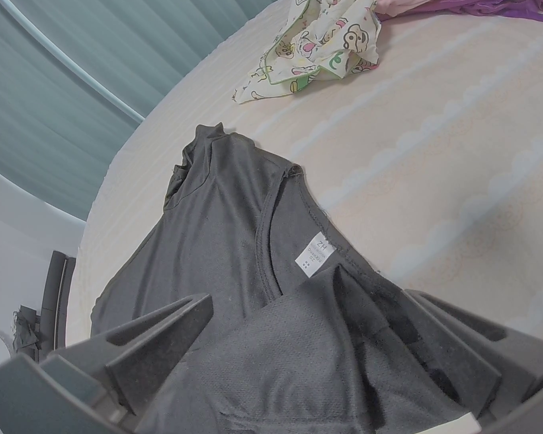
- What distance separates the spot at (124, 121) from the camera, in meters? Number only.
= 1.338
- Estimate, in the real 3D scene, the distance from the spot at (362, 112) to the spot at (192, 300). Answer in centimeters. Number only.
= 21.1
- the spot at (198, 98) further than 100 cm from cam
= No.
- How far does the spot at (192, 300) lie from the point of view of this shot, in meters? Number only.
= 0.089
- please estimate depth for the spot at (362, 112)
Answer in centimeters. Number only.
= 18.0
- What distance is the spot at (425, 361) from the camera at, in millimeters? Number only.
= 78
